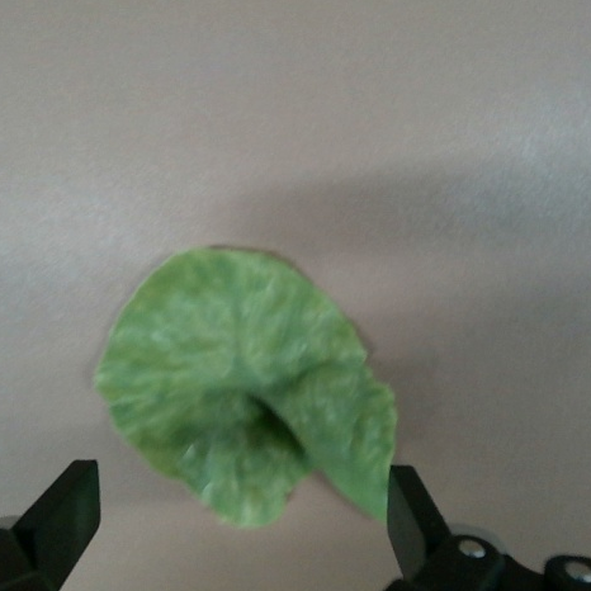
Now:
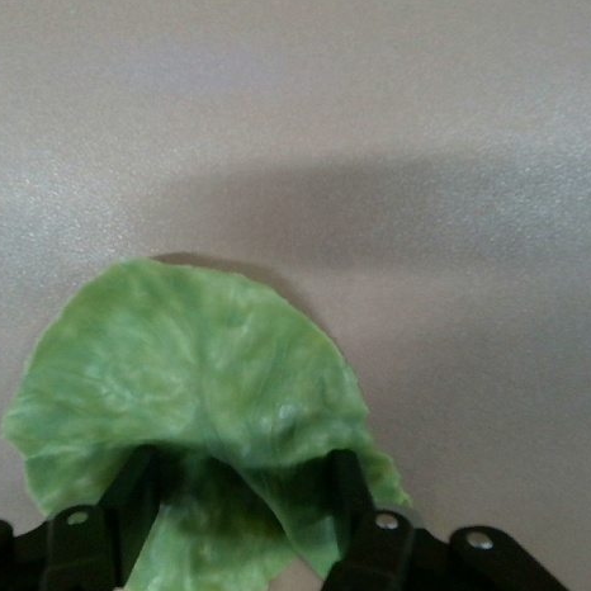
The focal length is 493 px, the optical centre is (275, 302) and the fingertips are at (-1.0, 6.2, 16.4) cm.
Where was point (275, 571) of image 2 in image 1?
[298, 478]
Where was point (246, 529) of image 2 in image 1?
[275, 447]
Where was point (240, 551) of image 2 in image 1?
[271, 462]
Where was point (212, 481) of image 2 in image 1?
[243, 409]
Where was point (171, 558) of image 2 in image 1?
[220, 469]
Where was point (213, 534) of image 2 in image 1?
[251, 450]
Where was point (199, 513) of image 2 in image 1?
[240, 435]
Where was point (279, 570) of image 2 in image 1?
[301, 478]
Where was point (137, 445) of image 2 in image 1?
[190, 391]
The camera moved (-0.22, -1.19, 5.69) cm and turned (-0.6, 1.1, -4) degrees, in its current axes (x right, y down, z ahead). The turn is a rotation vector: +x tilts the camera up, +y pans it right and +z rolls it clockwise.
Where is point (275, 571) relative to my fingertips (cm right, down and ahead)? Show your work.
Match in image 1: (298, 478)
Lens distortion: small
Corrected for the turn = (298, 478) rotated by (0.6, -1.1, 4) degrees = (276, 473)
Parallax in y = 473 - 571 = -98 px
Pixels from centre = 473 - 302 = 171 px
Depth = (focal length · move down - pixels from centre · move ahead) / parallax = (493 · (-1.19) - 171 · 5.69) / (-98) = (-586.67 - 972.99) / (-98) = -1559.66 / (-98) = 15.9 cm
Right of the camera = (x - centre x) · depth / focal length = (275 - 275) · 15.9 / 493 = 0.0 cm
Down from the camera = (y - centre y) · depth / focal length = (571 - 302) · 15.9 / 493 = 8.7 cm
Offset = (right, down, depth) - fingertips = (0.0, 8.7, 15.9) - (-1.0, 6.2, 16.4) = (1.0, 2.5, -0.5) cm
Between the fingers? no
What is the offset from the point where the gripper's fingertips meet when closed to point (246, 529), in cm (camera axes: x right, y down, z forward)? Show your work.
Match in image 1: (275, 447)
Lens distortion: small
Corrected for the turn = (275, 447) rotated by (0.6, -1.1, 4) degrees = (256, 441)
Parallax in y = 441 - 529 = -88 px
Pixels from centre = 441 - 302 = 139 px
Depth = (focal length · move down - pixels from centre · move ahead) / parallax = (493 · (-1.19) - 139 · 5.69) / (-88) = (-586.67 - 790.91) / (-88) = -1377.58 / (-88) = 15.7 cm
Right of the camera = (x - centre x) · depth / focal length = (246 - 275) · 15.7 / 493 = -0.9 cm
Down from the camera = (y - centre y) · depth / focal length = (529 - 302) · 15.7 / 493 = 7.2 cm
Offset = (right, down, depth) - fingertips = (-0.9, 7.2, 15.7) - (-1.0, 6.2, 16.4) = (0.1, 1.0, -0.7) cm
Between the fingers? maybe
